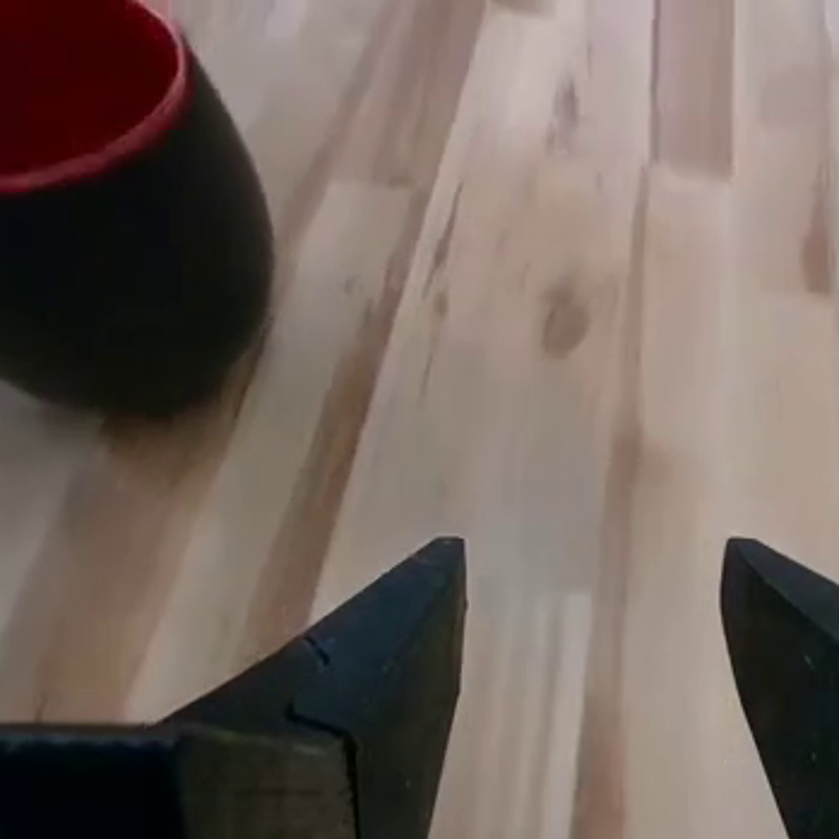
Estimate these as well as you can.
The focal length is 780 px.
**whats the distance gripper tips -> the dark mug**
16.7 cm

